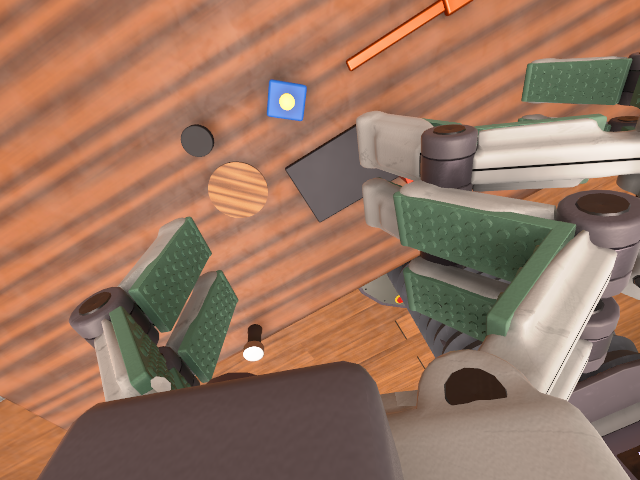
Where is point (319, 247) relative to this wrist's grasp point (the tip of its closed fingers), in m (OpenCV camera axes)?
(-0.003, 0.014, 0.490)

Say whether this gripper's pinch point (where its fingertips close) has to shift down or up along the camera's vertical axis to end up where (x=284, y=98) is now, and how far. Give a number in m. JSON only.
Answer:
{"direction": "up", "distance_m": 0.201}

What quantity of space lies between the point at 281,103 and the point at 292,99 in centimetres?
1.7

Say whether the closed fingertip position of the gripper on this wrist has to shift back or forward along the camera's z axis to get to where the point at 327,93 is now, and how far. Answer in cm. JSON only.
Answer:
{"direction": "forward", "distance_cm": 36.2}

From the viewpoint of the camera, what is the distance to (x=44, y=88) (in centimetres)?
44.5

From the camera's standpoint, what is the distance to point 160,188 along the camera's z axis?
53.1 centimetres

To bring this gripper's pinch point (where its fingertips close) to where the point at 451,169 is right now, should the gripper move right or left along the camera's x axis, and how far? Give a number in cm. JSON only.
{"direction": "right", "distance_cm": 3.7}

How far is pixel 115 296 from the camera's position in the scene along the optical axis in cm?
9.4

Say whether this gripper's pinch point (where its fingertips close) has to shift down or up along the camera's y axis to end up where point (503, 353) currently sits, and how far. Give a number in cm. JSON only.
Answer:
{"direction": "down", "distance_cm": 1.9}

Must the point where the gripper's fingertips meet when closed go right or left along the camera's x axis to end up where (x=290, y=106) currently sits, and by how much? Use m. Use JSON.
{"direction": "left", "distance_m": 0.044}

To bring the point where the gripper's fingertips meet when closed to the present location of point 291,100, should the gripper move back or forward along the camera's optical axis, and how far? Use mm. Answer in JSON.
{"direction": "forward", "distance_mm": 315}

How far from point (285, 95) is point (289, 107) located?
1.6cm

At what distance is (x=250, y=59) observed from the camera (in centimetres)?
46.2

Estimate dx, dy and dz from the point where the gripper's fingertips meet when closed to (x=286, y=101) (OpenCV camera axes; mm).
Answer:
(-49, -198, 315)

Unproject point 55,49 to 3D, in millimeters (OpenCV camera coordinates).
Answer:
(-356, -256, 427)

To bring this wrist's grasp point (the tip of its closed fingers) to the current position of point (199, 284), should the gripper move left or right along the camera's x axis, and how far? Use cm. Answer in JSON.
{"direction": "left", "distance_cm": 5.6}

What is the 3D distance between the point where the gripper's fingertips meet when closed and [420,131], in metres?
0.058

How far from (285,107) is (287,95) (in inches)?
0.63

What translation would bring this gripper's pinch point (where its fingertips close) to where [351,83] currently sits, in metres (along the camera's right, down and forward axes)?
(0.048, -0.246, 0.360)

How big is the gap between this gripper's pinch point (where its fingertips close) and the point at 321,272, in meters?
0.522
